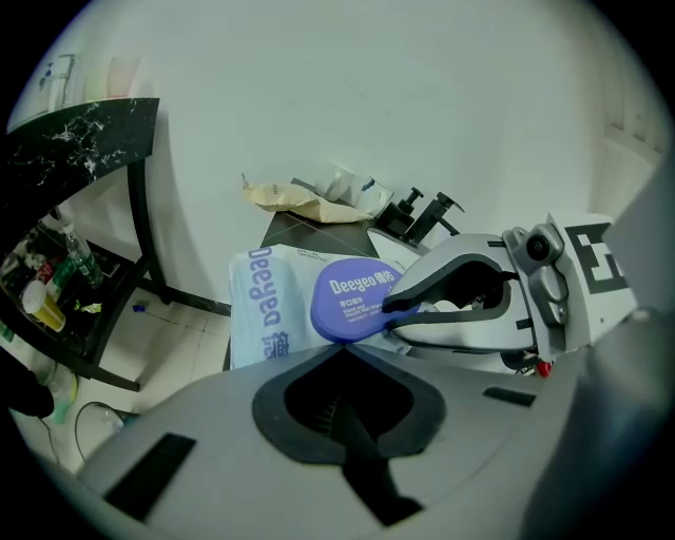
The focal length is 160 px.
Is the pack located at [264, 311] further away from the camera than pixel [315, 200]?
a) Yes b) No
Answer: b
By how much does the camera's distance to pixel [210, 180] exceed its distance to pixel [440, 338]?
a) 23 cm b) 40 cm
Answer: a
From where this photo was taken, how far away is pixel [460, 245]?
a) 20 cm b) 11 cm
Answer: b
